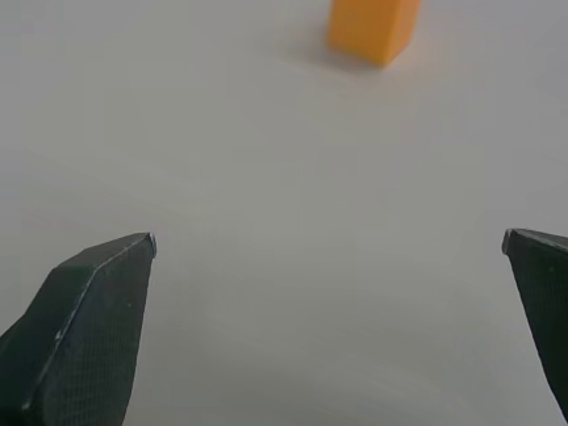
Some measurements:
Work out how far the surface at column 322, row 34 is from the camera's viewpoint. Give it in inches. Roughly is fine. 9 inches.
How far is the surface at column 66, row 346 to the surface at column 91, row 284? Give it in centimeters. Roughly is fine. 1 centimeter.
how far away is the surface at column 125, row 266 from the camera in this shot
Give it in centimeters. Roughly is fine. 8 centimeters.
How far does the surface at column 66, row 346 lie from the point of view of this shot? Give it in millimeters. 63 millimeters.
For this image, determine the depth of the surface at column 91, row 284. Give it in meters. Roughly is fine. 0.07 meters.
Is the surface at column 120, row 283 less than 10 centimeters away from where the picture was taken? Yes.
